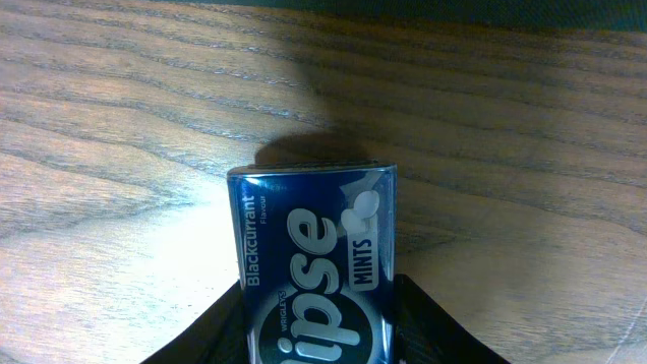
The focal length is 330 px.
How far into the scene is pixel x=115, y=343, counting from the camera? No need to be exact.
Approximately 106 mm.
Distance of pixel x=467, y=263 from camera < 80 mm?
no
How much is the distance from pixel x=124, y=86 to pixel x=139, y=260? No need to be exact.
About 53 mm apart.
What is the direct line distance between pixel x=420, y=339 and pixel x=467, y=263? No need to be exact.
They're about 39 mm apart.
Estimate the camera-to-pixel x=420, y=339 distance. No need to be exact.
Close to 66 mm.
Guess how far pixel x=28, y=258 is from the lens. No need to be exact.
104 mm from the camera.
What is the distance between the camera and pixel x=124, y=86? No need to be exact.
Roughly 96 mm.
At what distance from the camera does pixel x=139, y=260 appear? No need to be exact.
It's roughly 102 mm from the lens.
